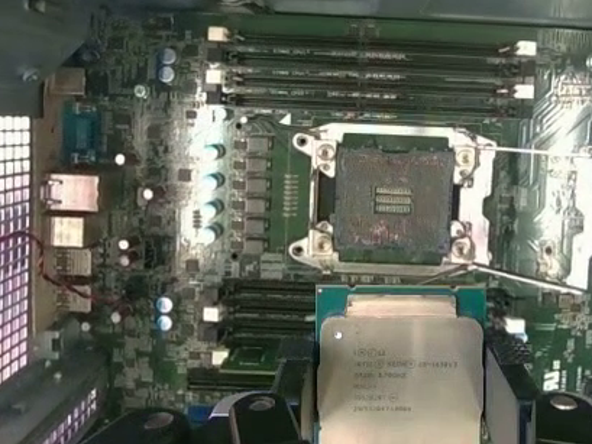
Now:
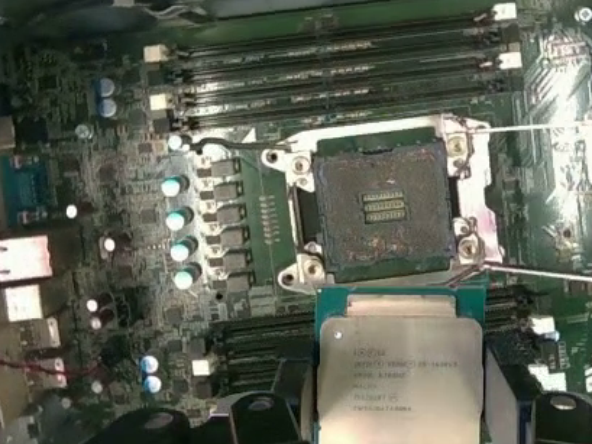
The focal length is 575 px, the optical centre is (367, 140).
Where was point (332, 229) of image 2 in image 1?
[344, 212]
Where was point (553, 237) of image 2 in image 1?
[536, 252]
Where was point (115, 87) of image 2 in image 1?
[175, 57]
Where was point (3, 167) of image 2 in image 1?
[66, 110]
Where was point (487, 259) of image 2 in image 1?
[475, 261]
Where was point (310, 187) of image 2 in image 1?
[331, 172]
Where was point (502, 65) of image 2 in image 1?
[516, 94]
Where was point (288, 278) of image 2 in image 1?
[298, 249]
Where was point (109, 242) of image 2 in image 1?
[148, 191]
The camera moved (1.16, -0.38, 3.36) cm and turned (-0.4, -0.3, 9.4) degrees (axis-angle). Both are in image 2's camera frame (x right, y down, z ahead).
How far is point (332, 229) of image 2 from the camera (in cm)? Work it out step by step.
Match in image 1: (344, 212)
Lens distortion: small
With the camera's turn undone = (344, 212) rotated by (0.4, 0.3, -9.4) degrees = (359, 210)
Disparity in x = 359 − 332 = 27 px
Pixels from centre = 359 − 367 = -8 px
Depth = (focal length × move right − pixels from centre × move ahead) / disparity = (575 × 1.16 − (-8) × 3.36) / 27 = (667 − (-26.88)) / 27 = 693.88 / 27 = 25.7 cm
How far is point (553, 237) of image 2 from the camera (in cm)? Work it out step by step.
Match in image 1: (536, 252)
Lens distortion: small
With the camera's turn undone = (536, 252) rotated by (0.4, 0.3, -9.4) degrees = (555, 219)
Disparity in y = 219 − 237 = -18 px
Pixels from centre = 219 − 140 = 79 px
Depth = (focal length × move down − pixels from centre × move ahead) / disparity = (575 × (-0.38) − 79 × 3.36) / (-18) = (-218.5 − 265.44) / (-18) = -483.94 / (-18) = 26.9 cm
